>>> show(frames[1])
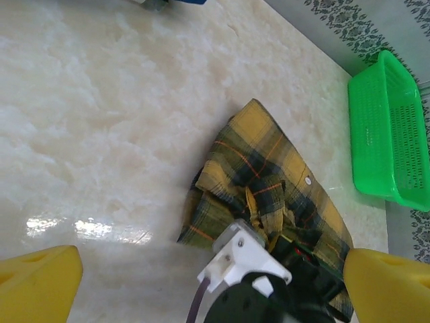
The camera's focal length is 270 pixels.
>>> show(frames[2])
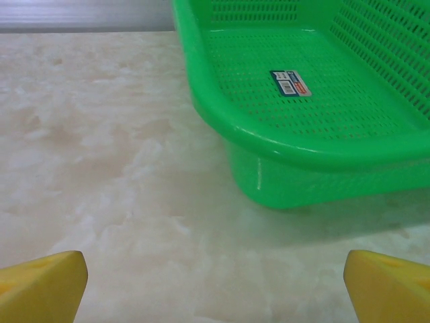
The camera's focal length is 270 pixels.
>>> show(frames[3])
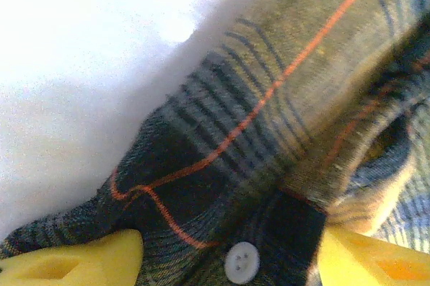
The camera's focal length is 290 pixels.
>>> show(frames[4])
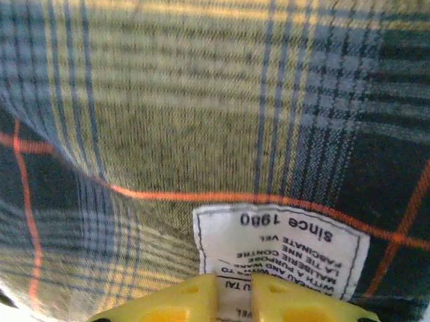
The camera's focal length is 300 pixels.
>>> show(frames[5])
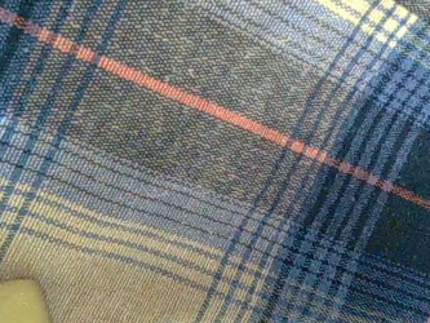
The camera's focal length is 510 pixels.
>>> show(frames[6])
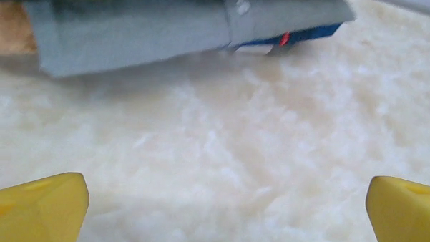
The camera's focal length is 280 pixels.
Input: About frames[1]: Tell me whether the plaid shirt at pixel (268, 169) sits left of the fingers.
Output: No.
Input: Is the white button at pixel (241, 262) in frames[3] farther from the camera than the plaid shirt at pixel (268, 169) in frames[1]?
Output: No.
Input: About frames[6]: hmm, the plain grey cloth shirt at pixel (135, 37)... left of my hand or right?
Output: Left.
